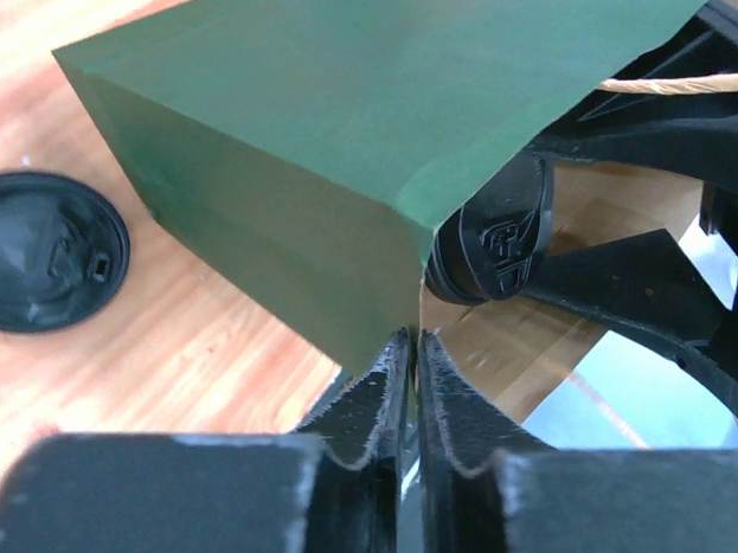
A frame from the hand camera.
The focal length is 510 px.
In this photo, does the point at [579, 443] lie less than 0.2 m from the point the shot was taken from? No
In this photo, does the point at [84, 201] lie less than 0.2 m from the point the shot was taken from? No
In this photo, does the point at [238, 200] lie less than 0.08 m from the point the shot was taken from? No
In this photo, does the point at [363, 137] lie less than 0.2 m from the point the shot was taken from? Yes
